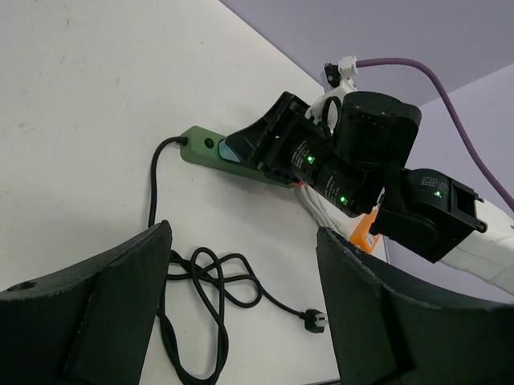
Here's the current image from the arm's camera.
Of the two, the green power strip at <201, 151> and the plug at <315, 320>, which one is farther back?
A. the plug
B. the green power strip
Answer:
A
